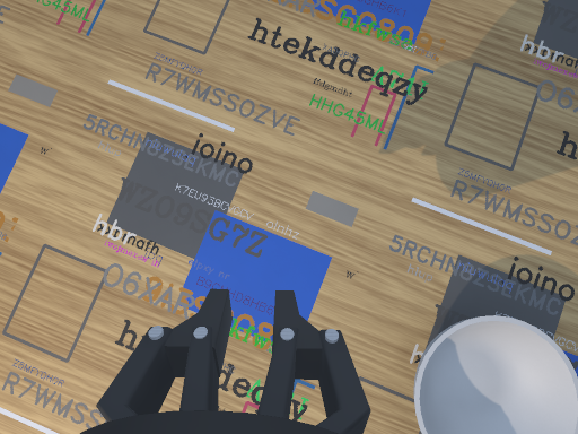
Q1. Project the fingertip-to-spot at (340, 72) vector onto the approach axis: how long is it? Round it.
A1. 0.16 m.

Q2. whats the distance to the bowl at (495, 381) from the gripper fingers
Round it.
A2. 0.18 m.

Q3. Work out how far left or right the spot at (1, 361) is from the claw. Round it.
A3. 0.19 m left.

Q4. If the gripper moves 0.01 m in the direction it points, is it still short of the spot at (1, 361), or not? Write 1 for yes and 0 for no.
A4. 1

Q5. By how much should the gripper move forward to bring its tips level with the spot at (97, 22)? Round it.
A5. 0.18 m.

